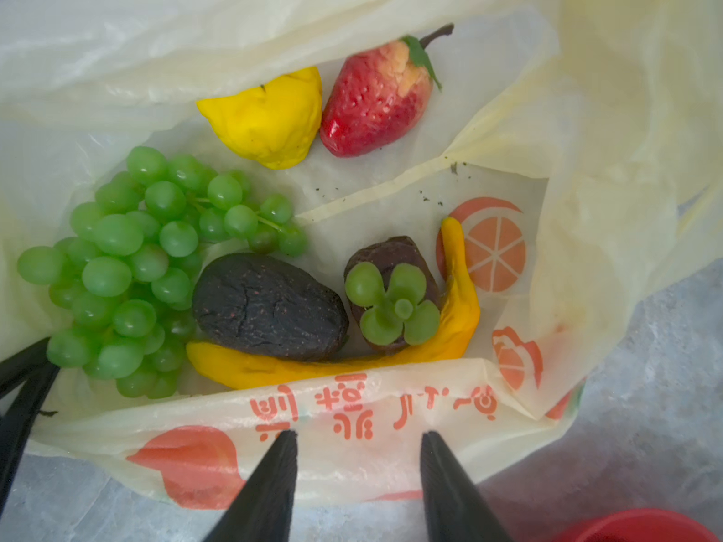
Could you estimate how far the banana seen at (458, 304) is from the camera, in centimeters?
18.3 centimeters

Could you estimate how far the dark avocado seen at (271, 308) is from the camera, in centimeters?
16.2 centimeters

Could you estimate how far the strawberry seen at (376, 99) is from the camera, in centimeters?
16.8 centimeters

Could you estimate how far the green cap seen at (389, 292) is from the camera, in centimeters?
14.9 centimeters

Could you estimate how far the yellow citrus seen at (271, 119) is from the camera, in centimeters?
15.3 centimeters

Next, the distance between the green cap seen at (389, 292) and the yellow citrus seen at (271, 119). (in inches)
3.9 inches

